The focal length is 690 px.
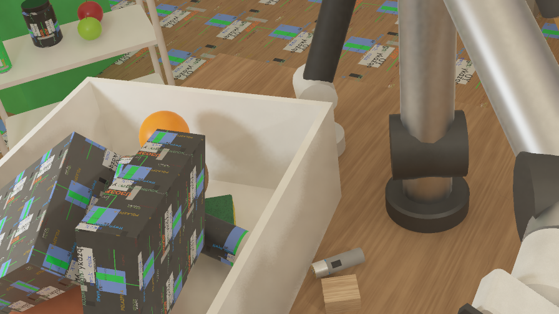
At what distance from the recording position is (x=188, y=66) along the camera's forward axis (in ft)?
9.454

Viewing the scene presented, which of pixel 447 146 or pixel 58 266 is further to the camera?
pixel 447 146

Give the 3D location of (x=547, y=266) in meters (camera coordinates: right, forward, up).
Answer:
(0.201, 0.520, -0.082)

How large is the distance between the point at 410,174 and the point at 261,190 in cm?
25.7

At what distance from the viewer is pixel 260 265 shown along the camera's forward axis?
0.766 m

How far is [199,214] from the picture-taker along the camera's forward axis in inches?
33.00

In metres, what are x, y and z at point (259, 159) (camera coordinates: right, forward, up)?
(-0.029, 1.041, -0.003)

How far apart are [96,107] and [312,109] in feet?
1.199

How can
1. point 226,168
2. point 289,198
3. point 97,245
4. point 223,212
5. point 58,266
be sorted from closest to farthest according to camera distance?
1. point 97,245
2. point 58,266
3. point 289,198
4. point 223,212
5. point 226,168

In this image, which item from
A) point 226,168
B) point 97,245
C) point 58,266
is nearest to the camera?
point 97,245

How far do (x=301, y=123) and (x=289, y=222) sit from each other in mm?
183

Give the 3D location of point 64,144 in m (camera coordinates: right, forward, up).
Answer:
(-0.233, 0.754, 0.013)

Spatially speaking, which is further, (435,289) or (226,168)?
(226,168)

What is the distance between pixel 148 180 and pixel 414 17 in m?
0.353

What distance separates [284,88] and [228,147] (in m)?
0.289

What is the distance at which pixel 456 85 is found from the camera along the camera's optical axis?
252.6cm

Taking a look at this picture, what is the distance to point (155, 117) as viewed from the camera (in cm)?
95.7

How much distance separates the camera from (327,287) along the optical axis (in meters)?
0.876

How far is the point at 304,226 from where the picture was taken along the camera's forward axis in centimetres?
89.5

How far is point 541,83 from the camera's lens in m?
0.614

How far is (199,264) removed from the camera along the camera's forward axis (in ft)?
3.162

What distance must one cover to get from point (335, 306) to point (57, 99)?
85.45 inches

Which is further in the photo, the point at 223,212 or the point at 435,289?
the point at 223,212
